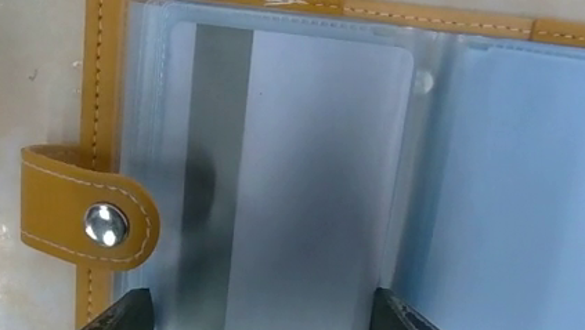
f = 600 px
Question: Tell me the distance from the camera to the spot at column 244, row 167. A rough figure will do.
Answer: The spot at column 244, row 167 sits about 6 in away.

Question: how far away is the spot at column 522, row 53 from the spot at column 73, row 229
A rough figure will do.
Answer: Somewhere around 4 in.

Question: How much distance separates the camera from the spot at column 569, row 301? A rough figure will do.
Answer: 6 in from the camera.

